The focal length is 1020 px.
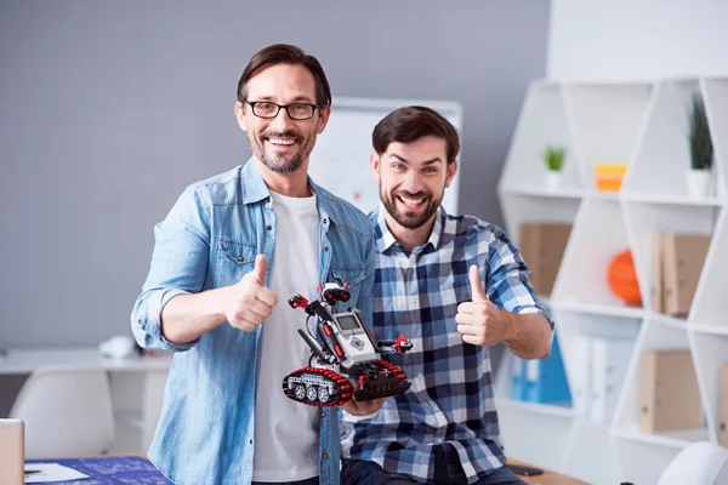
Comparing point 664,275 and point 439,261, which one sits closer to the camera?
point 439,261

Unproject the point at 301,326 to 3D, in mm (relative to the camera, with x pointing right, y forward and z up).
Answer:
(-125, 2033, -169)

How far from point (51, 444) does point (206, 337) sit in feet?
5.67

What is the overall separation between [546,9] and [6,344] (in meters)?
3.15

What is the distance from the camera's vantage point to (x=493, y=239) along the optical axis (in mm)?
2826

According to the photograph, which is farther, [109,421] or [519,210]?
[519,210]

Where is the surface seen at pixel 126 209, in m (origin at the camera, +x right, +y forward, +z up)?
(-1.07, 4.58, 0.15)

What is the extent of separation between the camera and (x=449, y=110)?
4711 millimetres

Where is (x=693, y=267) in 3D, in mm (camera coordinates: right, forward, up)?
(1342, 4137, -101)

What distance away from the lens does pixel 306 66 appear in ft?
6.65

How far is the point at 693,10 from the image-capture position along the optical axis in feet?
14.6

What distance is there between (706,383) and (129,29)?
2871 mm

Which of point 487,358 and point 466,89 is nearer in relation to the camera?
point 487,358

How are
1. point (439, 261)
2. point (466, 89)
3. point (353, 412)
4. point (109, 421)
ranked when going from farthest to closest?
point (466, 89) → point (109, 421) → point (439, 261) → point (353, 412)

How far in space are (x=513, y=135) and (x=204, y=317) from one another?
3695 millimetres

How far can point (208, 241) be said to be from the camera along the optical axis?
196cm

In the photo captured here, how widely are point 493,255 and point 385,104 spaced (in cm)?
199

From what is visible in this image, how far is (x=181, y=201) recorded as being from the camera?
200 centimetres

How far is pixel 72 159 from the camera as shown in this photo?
448cm

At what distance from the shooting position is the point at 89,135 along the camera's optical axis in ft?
14.8

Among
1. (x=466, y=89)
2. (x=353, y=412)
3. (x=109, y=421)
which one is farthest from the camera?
(x=466, y=89)

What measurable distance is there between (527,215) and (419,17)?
113 cm

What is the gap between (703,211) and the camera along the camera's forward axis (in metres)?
4.36
